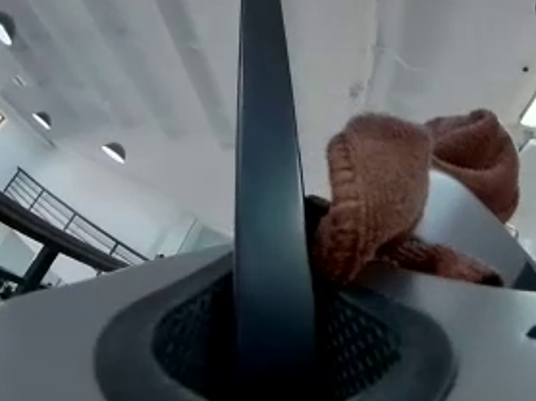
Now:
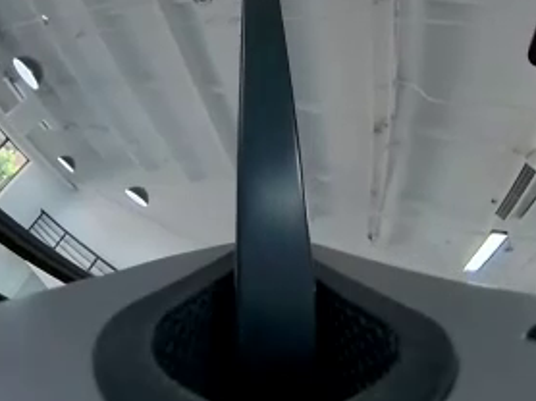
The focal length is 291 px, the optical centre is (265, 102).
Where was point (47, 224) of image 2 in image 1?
[24, 182]
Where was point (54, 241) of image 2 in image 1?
[32, 199]
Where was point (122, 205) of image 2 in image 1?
[99, 161]
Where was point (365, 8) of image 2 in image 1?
out of view
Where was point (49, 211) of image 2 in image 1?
[25, 168]
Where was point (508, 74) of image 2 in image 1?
[486, 48]
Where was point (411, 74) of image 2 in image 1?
[390, 40]
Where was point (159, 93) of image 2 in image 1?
[135, 48]
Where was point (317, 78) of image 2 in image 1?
[296, 38]
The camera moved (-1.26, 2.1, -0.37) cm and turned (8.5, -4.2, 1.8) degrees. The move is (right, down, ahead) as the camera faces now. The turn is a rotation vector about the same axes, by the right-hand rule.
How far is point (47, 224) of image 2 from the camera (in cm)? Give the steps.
Match in image 1: (24, 182)
Lens distortion: too large to triangulate
Estimated depth ≈ 617.2 cm
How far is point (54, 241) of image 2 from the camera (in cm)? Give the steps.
Match in image 1: (32, 199)
Lens distortion: too large to triangulate
Estimated depth ≈ 591.9 cm
